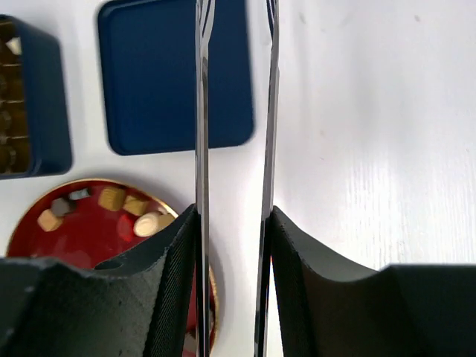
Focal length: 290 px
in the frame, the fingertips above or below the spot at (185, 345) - Above
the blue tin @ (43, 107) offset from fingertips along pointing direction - 7.8 inches
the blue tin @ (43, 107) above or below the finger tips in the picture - Above
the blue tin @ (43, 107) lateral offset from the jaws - Left 9.0 inches
